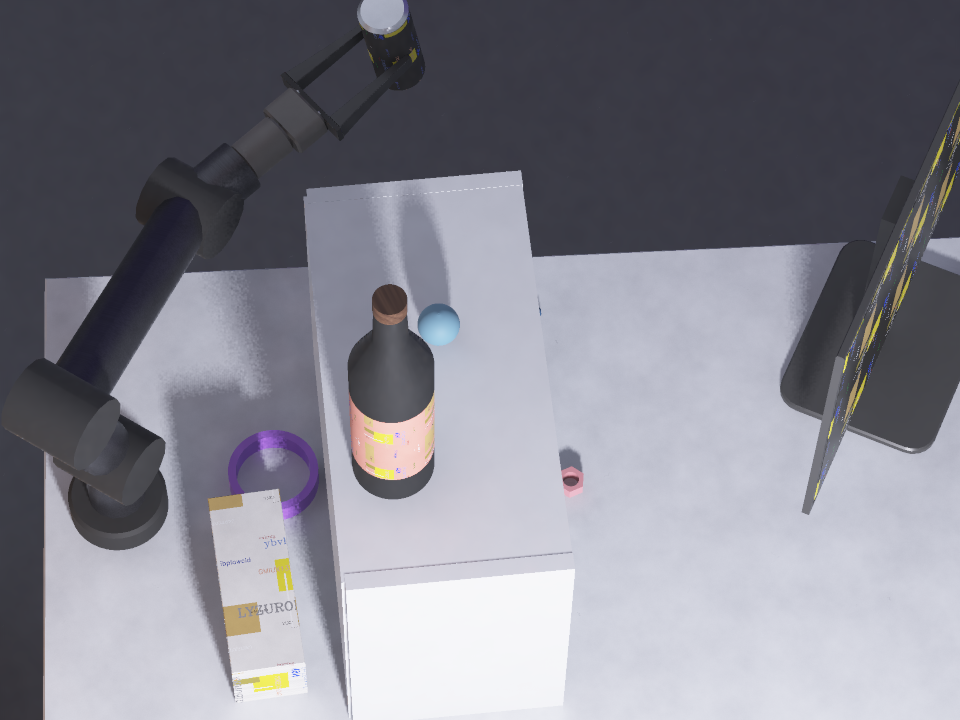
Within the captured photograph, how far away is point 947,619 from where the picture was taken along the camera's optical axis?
3312 mm

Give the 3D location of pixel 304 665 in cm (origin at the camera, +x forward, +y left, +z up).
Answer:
(320.5, 17.1, -29.7)

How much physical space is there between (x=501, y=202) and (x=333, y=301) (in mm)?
194

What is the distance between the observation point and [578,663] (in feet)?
10.774

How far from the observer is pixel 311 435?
3.404m

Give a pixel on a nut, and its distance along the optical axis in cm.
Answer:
[577, 477], 337.4 cm

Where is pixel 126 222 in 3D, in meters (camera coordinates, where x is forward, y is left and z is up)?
(4.358, 0.467, 0.182)

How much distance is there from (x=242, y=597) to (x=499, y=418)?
0.354 meters

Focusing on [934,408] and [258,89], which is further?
[258,89]

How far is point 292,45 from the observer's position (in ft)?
14.754

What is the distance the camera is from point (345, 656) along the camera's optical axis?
3.124m

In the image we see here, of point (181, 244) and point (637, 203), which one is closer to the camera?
point (181, 244)

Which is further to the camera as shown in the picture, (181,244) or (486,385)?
(181,244)

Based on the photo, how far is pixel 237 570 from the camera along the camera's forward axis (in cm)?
324.7

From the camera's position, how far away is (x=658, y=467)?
3.391m

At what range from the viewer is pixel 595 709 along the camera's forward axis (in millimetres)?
3260

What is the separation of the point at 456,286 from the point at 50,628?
555mm

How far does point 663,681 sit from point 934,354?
470mm
